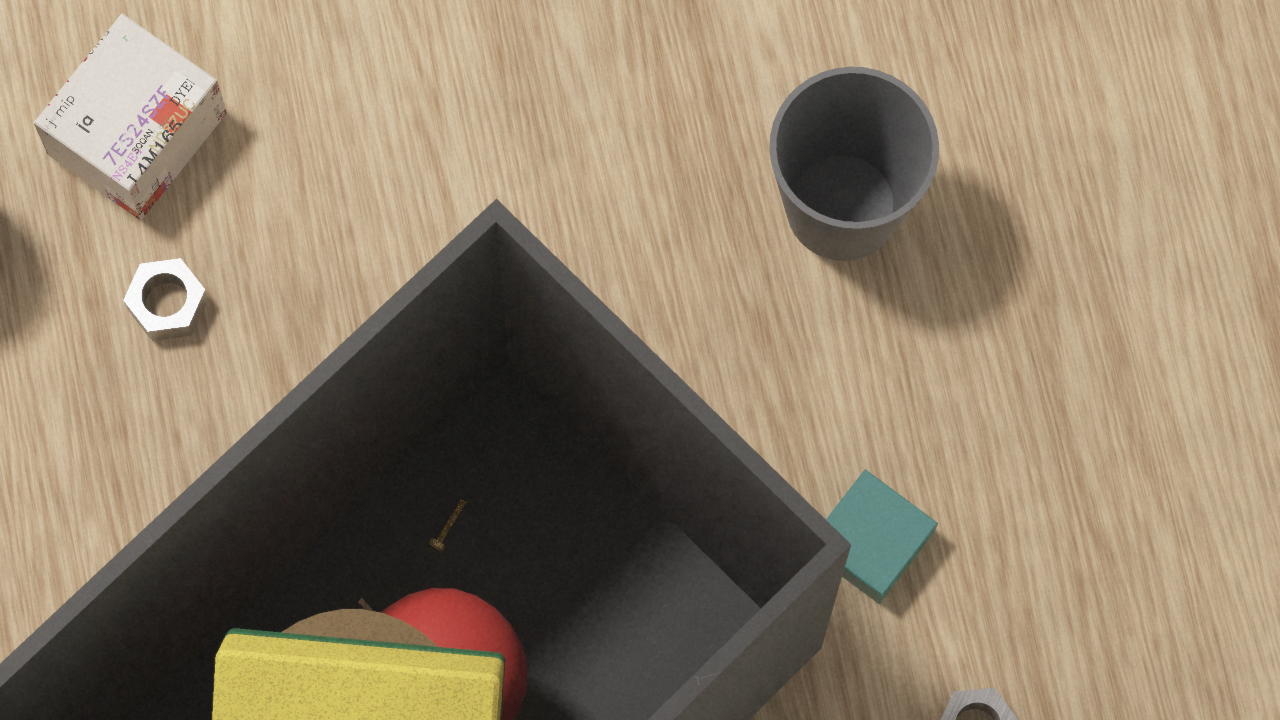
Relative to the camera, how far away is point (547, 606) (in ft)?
5.77

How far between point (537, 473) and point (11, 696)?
31.1cm

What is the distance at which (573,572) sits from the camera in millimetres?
1762

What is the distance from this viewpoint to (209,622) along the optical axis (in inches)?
67.72

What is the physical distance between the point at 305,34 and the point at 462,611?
0.33 meters

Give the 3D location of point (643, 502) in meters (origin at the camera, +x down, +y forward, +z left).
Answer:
(0.064, 1.771, -0.002)

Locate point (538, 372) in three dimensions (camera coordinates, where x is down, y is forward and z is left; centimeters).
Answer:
(0.6, 175.2, 4.5)

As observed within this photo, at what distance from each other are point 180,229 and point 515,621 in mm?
240

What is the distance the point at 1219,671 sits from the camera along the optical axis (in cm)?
175.6

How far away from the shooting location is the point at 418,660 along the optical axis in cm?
154.4

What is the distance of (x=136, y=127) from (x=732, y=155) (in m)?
0.27

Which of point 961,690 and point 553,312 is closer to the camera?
point 553,312

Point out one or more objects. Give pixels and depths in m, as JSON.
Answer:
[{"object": "cup", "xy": [851, 159], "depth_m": 1.812}, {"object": "bolt", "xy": [447, 527], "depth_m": 1.762}]

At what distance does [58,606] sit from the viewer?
1.76 metres

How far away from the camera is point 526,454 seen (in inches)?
69.91

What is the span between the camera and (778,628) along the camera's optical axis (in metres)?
1.57

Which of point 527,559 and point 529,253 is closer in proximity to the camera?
point 529,253
